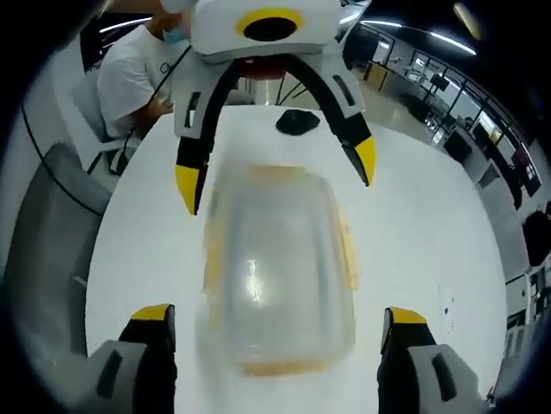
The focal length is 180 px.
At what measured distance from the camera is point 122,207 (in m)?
0.22

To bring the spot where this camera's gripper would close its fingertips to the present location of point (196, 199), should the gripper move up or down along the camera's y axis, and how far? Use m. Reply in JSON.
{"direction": "up", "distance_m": 0.073}

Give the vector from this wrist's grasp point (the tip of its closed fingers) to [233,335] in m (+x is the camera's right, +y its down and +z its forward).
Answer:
(-0.057, 0.069, 0.036)

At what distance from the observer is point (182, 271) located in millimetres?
190

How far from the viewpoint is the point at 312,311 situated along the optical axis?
18.4 centimetres

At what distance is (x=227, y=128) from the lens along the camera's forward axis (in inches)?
13.06

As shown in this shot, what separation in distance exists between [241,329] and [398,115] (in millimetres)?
3774

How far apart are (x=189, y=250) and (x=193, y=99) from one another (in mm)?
169

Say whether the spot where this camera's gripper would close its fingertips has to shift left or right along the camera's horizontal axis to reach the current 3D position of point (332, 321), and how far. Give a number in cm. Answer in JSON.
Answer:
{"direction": "right", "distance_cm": 5.4}

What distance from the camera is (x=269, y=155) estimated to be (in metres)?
0.30

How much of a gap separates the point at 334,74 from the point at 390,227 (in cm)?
24.2

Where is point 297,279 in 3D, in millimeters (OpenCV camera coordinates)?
(25, 70, 201)

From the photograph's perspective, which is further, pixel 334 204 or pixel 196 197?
pixel 334 204

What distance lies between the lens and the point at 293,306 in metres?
0.19

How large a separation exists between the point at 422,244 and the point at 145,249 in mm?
436

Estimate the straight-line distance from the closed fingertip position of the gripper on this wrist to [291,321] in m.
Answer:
0.07

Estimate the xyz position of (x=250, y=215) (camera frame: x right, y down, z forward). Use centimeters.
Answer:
(-3.3, -0.6, 23.7)

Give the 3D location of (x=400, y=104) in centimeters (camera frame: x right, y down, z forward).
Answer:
(293.2, -269.9, 287.2)

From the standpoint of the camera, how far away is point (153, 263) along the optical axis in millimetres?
189

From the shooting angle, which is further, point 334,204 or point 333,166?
point 333,166

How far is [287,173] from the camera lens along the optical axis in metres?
0.28

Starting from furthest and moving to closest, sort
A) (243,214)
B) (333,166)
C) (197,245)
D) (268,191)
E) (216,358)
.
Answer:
(333,166) → (268,191) → (243,214) → (197,245) → (216,358)

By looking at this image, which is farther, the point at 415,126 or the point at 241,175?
the point at 415,126

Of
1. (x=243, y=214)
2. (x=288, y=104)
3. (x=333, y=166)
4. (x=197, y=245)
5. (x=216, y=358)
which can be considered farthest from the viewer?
(x=288, y=104)

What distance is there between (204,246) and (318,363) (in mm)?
196

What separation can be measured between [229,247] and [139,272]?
13.0cm

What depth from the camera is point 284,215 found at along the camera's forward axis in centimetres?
24.2
